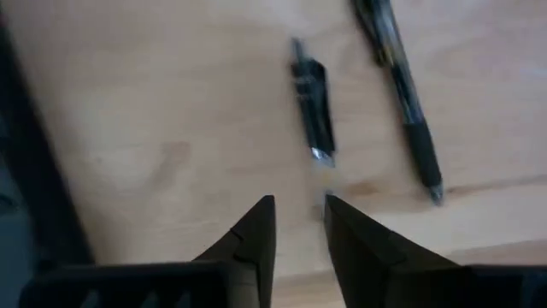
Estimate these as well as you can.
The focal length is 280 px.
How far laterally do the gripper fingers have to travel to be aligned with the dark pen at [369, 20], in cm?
That's 3.3 cm to the right.

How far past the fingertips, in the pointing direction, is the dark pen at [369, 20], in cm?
Around 4.4 cm forward.

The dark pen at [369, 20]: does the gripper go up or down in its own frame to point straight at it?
Move up.

